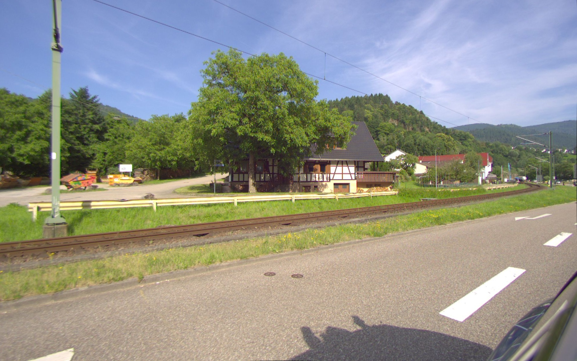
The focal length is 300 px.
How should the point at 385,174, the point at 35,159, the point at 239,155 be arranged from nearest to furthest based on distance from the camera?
the point at 239,155 < the point at 385,174 < the point at 35,159

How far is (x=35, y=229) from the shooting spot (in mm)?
9594

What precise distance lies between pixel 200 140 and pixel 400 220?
17141 millimetres

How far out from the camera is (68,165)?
6055 cm

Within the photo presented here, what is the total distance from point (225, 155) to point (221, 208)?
1520 centimetres

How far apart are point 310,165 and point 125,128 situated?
50.8m

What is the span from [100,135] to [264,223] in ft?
236

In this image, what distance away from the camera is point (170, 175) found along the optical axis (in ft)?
181

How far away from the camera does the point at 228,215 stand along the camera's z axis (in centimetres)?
1396

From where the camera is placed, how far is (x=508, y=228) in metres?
9.61

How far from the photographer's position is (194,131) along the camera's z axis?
23.4 meters

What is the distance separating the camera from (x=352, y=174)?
3620cm

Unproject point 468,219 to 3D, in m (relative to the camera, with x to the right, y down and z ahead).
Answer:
(6.92, 1.53, 11.20)

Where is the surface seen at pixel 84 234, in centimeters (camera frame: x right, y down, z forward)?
(-639, 176, 954)

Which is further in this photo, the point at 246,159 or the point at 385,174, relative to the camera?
the point at 385,174

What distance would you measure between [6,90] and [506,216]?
6378 centimetres

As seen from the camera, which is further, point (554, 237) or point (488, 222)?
point (488, 222)

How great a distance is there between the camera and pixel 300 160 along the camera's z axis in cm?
3390

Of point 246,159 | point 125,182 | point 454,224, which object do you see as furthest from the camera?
point 125,182

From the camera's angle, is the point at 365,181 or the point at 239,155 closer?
the point at 239,155

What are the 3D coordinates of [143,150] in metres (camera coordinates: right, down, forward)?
(-21.95, -4.01, 46.50)

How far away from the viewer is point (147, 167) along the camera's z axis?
4892cm

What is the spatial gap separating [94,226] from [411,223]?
1059cm
